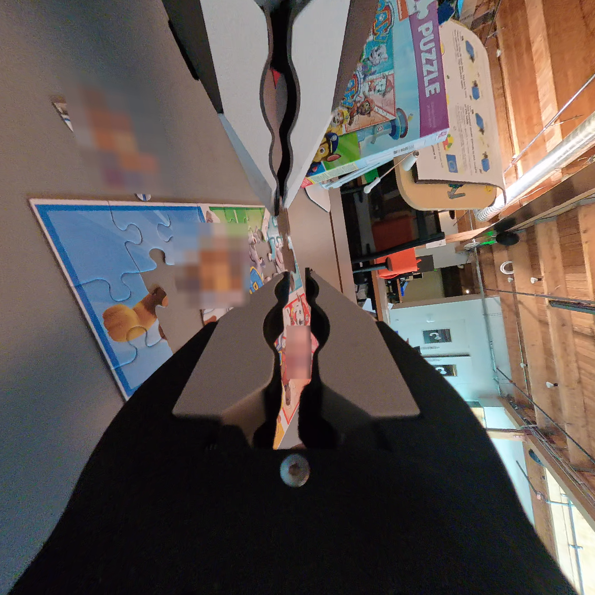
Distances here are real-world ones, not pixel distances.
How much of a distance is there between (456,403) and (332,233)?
0.530 m

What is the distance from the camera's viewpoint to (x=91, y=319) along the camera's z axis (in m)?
0.115

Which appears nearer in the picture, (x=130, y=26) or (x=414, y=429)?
(x=414, y=429)

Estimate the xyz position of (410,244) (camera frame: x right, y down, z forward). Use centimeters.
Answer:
(61.2, -28.9, 135.6)

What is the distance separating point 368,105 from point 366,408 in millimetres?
388

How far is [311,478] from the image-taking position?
49 mm

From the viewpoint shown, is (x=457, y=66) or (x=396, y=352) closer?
(x=396, y=352)

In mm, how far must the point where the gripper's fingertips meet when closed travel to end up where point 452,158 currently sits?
425

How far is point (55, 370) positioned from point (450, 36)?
67.9 cm

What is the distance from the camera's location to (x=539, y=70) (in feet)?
13.109

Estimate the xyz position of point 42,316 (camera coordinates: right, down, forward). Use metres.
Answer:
(-0.102, 0.008, 0.100)

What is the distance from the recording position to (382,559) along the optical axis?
39 millimetres

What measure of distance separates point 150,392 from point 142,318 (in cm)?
8.4

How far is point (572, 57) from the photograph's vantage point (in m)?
3.299

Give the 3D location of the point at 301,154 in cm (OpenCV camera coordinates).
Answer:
(0.2, -7.9, 13.7)

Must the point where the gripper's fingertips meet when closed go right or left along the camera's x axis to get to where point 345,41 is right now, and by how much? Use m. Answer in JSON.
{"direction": "right", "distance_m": 0.021}

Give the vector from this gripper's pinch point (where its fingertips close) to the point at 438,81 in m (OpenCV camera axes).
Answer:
(0.165, -0.238, 0.140)

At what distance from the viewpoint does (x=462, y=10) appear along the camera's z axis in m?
4.865

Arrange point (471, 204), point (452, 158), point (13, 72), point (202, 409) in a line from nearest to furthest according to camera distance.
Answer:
point (202, 409)
point (13, 72)
point (452, 158)
point (471, 204)

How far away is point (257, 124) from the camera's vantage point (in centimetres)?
12.2

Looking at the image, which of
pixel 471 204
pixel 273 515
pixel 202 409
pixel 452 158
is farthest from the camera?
pixel 471 204

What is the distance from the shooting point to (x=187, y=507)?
0.145 feet

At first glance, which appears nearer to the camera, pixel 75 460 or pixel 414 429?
pixel 414 429

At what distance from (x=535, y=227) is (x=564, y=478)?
430.6 centimetres

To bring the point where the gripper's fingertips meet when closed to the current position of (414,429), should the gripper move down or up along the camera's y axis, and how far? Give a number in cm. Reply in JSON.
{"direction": "down", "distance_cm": 4.7}

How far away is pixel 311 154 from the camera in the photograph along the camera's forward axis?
0.141 m
